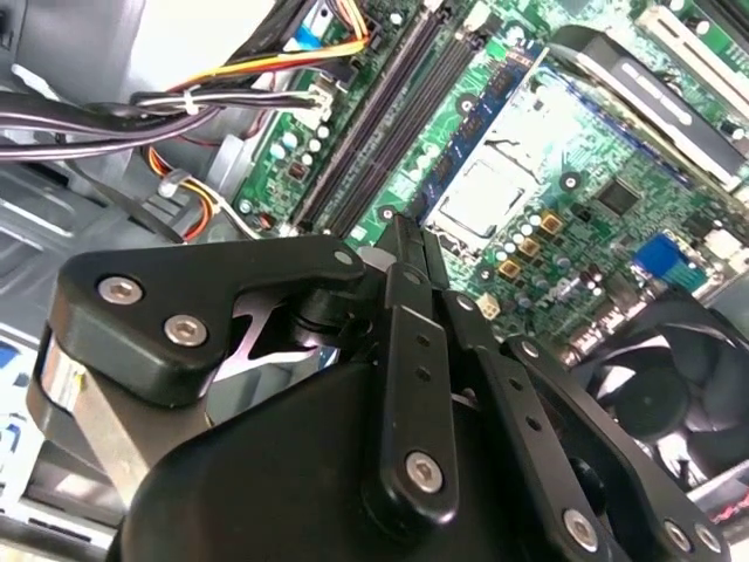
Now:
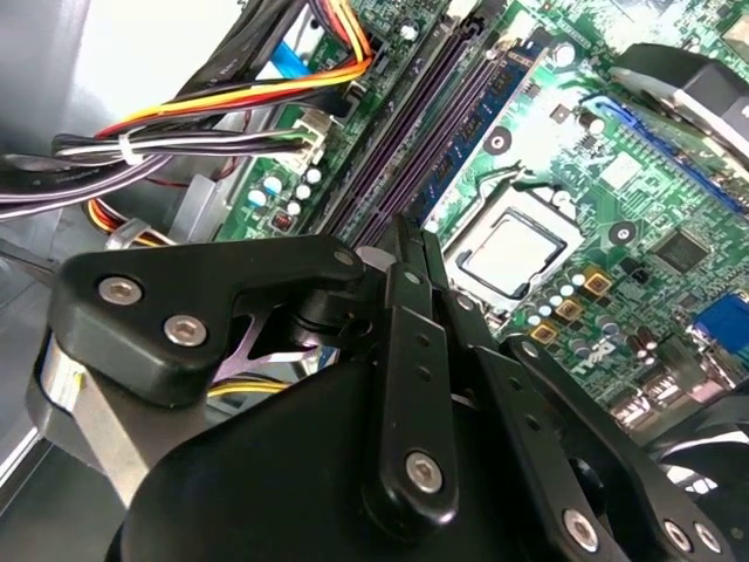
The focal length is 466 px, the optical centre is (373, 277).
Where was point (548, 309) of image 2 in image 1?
[512, 246]
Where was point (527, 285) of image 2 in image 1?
[494, 226]
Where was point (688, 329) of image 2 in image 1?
[628, 265]
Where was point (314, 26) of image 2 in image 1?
[323, 14]
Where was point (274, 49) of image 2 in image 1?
[297, 28]
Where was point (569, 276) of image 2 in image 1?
[528, 218]
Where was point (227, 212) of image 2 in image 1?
[251, 167]
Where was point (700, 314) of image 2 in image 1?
[637, 252]
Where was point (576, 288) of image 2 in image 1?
[534, 228]
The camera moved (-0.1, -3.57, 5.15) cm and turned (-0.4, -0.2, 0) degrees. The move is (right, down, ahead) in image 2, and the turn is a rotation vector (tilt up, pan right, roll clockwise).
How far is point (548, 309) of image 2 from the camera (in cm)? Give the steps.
In image 1: (512, 246)
Lens distortion: small
Without the rotation = (512, 246) rotated by (0.4, 0.2, 0) degrees = (514, 243)
Disparity in y = 243 - 309 = -66 px
Pixels from centre = 243 - 277 = -34 px
Depth = (focal length × move down - pixels from centre × move ahead) / disparity = (466 × (-3.57) - (-34) × 5.15) / (-66) = (-1663.62 - (-175.1)) / (-66) = -1488.52 / (-66) = 22.6 cm
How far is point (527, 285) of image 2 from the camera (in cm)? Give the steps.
In image 1: (494, 226)
Lens distortion: small
Without the rotation = (494, 226) rotated by (0.4, 0.2, 0) degrees = (496, 223)
Disparity in y = 223 - 285 = -62 px
Pixels from centre = 223 - 277 = -54 px
Depth = (focal length × move down - pixels from centre × move ahead) / disparity = (466 × (-3.57) - (-54) × 5.15) / (-62) = (-1663.62 - (-278.1)) / (-62) = -1385.52 / (-62) = 22.3 cm
